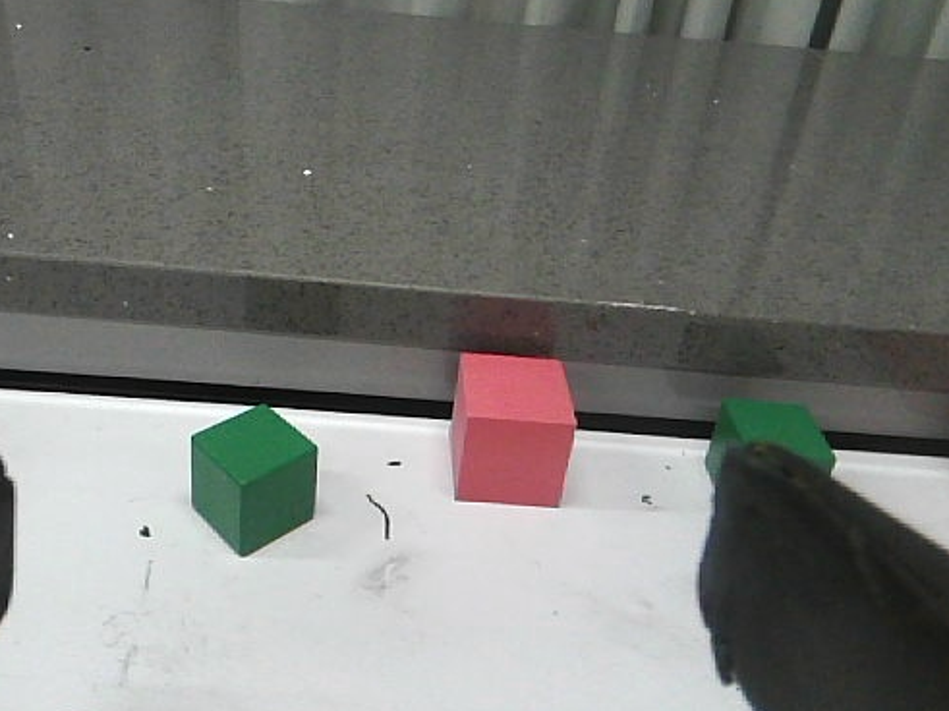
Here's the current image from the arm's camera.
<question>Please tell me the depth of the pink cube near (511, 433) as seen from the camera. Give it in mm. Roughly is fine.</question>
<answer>505mm.</answer>
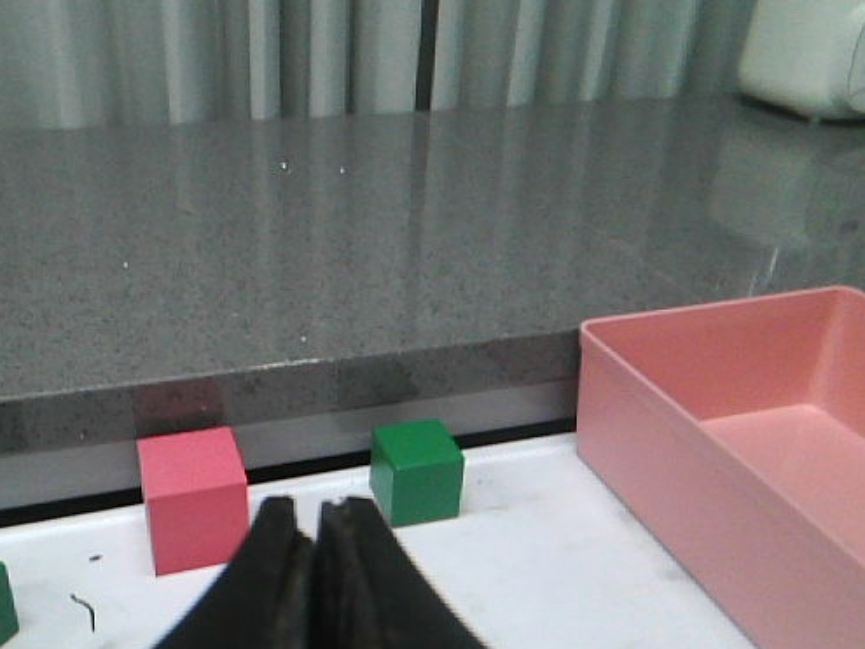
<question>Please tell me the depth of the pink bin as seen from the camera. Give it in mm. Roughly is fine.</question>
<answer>677mm.</answer>
